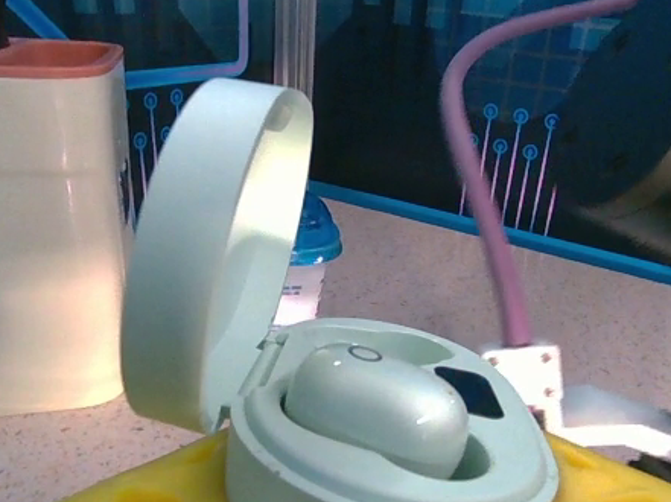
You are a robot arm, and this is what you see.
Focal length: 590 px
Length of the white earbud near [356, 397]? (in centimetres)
2cm

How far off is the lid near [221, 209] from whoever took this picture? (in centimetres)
7cm

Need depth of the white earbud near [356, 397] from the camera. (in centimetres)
6cm

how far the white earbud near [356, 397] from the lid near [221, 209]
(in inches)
1in

